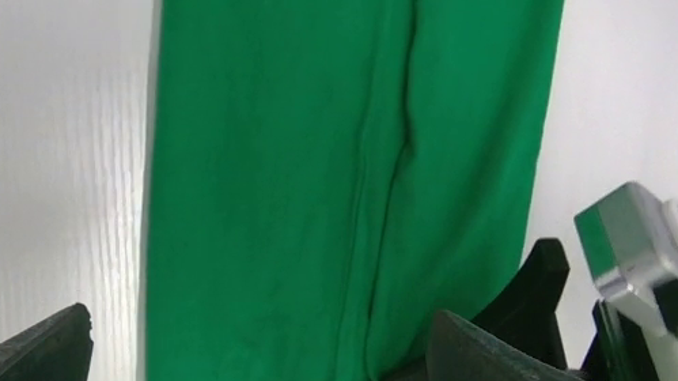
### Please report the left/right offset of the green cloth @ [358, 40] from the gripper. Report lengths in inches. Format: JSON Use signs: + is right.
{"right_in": 1.8}

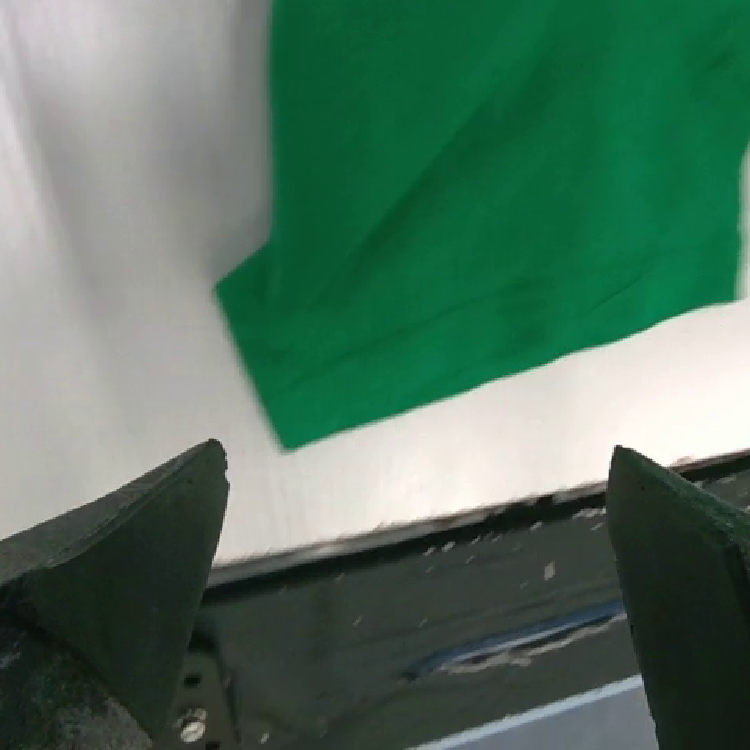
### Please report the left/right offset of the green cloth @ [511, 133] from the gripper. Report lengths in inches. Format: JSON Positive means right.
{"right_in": 1.0}

